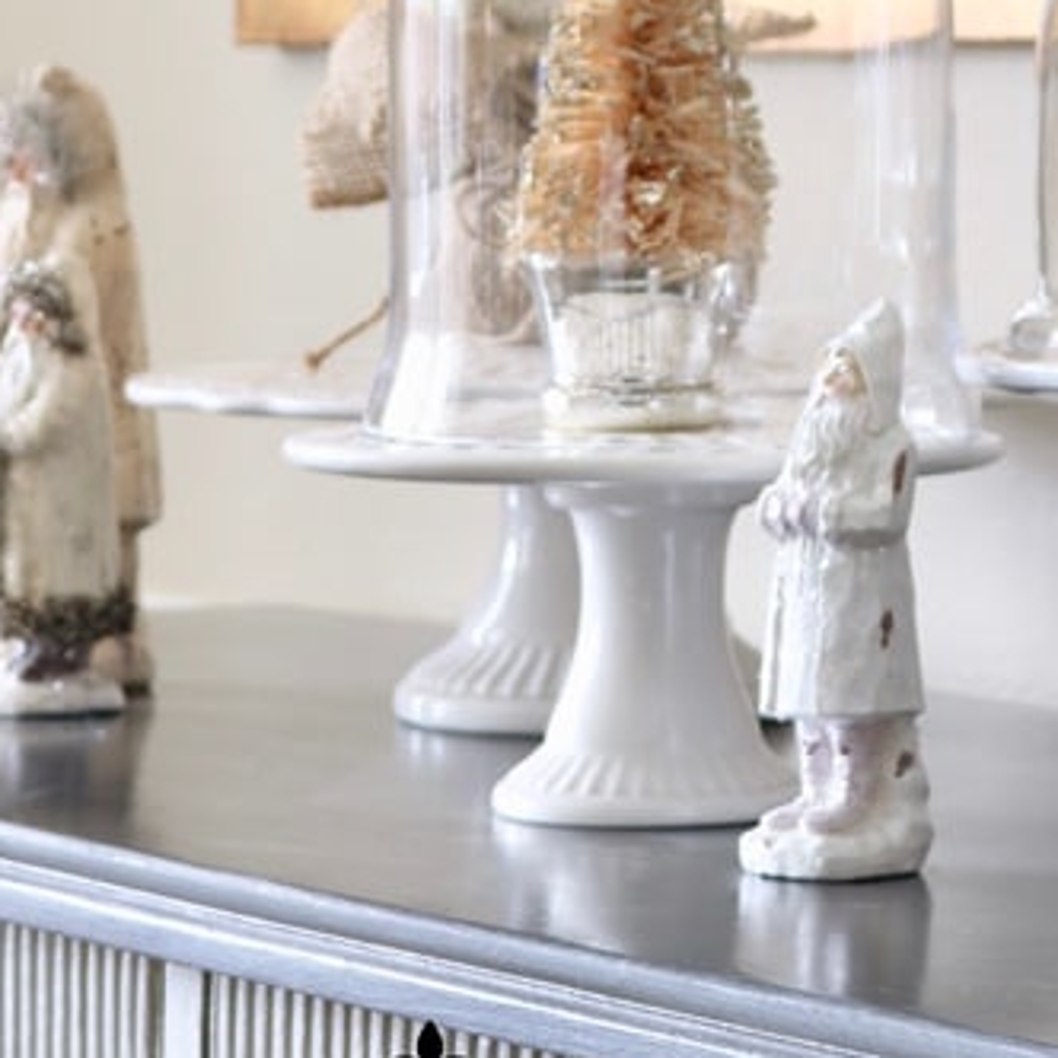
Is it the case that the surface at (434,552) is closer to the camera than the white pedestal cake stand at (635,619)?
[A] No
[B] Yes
A

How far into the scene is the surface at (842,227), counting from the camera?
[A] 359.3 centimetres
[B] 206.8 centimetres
B

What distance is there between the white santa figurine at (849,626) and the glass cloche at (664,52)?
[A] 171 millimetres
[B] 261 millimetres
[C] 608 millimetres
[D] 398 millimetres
B

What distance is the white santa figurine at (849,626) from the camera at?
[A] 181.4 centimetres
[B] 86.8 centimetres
A

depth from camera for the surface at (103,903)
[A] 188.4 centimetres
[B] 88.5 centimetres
A

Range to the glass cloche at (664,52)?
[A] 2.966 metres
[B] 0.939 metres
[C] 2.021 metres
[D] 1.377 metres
C

